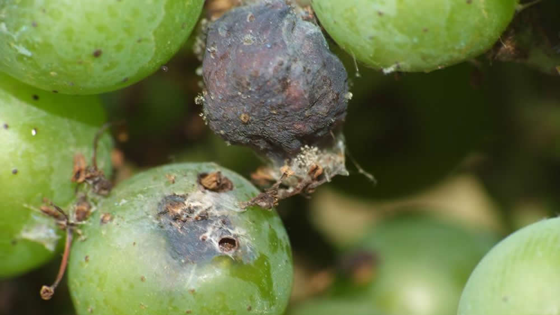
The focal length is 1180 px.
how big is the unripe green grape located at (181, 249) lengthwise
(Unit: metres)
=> 0.013 meters.
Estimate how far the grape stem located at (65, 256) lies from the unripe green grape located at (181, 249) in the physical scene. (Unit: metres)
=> 0.008 meters.
